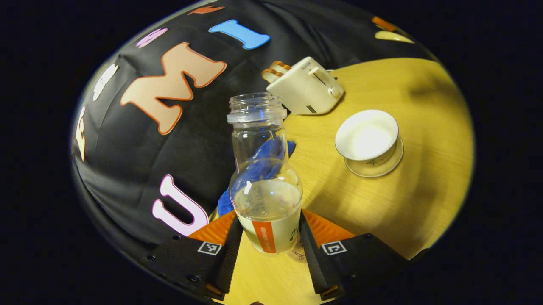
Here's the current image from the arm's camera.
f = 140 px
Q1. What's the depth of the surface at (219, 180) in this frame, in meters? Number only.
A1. 0.507

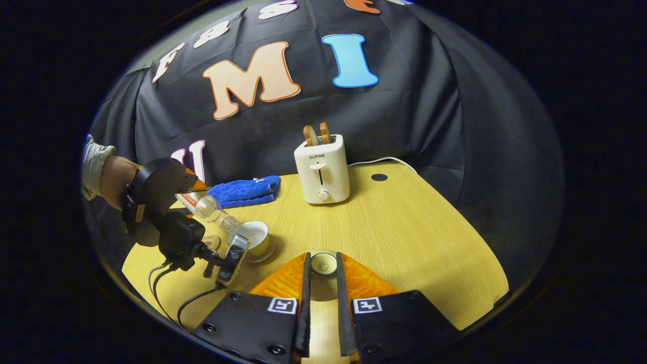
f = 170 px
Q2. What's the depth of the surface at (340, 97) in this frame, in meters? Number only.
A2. 0.524

